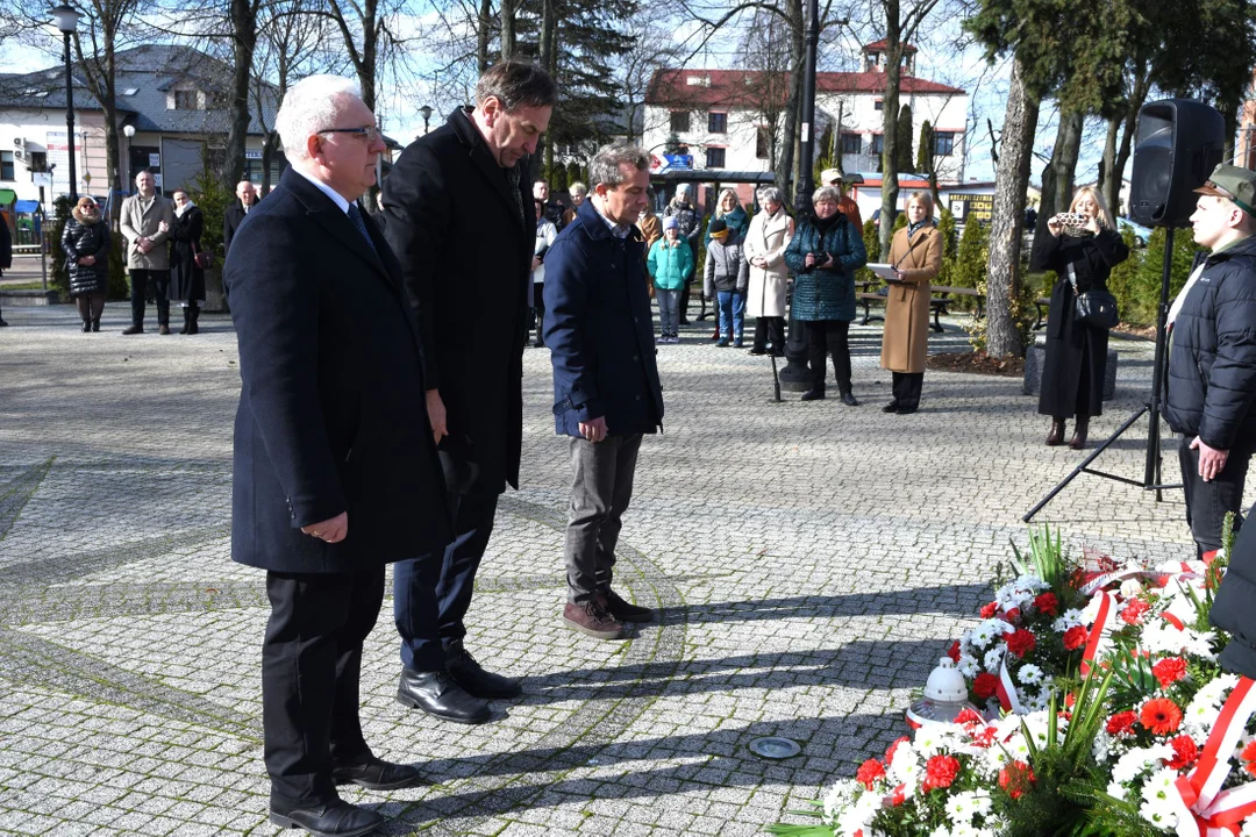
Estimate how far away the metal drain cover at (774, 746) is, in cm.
402.0
